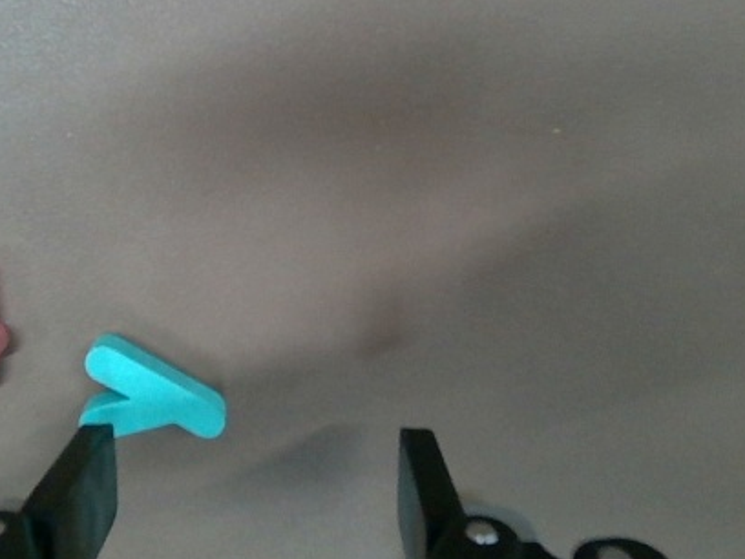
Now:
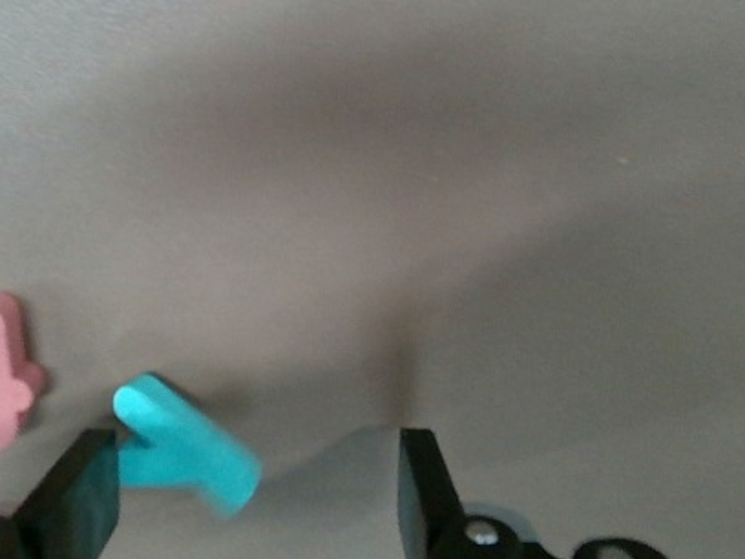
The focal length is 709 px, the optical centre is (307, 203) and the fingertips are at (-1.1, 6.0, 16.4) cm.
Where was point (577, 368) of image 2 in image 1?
[554, 352]
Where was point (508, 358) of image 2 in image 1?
[487, 343]
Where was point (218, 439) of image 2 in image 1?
[192, 393]
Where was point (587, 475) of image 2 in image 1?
[566, 457]
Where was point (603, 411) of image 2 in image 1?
[580, 395]
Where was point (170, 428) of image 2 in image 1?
[144, 382]
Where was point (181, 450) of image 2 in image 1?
[155, 402]
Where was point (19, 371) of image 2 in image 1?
out of view
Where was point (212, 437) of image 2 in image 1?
[187, 392]
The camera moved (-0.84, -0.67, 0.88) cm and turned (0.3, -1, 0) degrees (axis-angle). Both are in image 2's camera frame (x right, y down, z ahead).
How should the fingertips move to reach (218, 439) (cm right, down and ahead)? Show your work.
In image 1: (192, 393)
Lens distortion: small
With the camera's turn undone = (192, 393) rotated by (-0.3, 1, 0) degrees = (205, 396)
Parallax in y = 396 - 439 = -43 px
Pixels from centre = 396 - 203 = 193 px
Depth = (focal length * move down - pixels from centre * move ahead) / parallax = (709 * (-0.67) - 193 * 0.88) / (-43) = (-475.03 - 169.84) / (-43) = -644.87 / (-43) = 15.0 cm
Right of the camera = (x - centre x) * depth / focal length = (218 - 307) * 15.0 / 709 = -1.9 cm
Down from the camera = (y - centre y) * depth / focal length = (439 - 203) * 15.0 / 709 = 5.0 cm
From the fingertips = (right, down, depth) - fingertips = (-1.9, 5.0, 15.0) - (-1.1, 6.0, 16.4) = (-0.8, -1.0, -1.4) cm
Between the fingers? maybe
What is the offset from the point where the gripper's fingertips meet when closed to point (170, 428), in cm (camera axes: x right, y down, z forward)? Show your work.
In image 1: (144, 382)
Lens distortion: small
With the camera's turn undone = (144, 382) rotated by (-0.3, 1, 0) degrees = (157, 385)
Parallax in y = 385 - 428 = -43 px
Pixels from centre = 385 - 203 = 182 px
Depth = (focal length * move down - pixels from centre * move ahead) / parallax = (709 * (-0.67) - 182 * 0.88) / (-43) = (-475.03 - 160.16) / (-43) = -635.19 / (-43) = 14.8 cm
Right of the camera = (x - centre x) * depth / focal length = (170 - 307) * 14.8 / 709 = -2.9 cm
Down from the camera = (y - centre y) * depth / focal length = (428 - 203) * 14.8 / 709 = 4.7 cm
From the fingertips = (right, down, depth) - fingertips = (-2.9, 4.7, 14.8) - (-1.1, 6.0, 16.4) = (-1.8, -1.3, -1.6) cm
Between the fingers? maybe
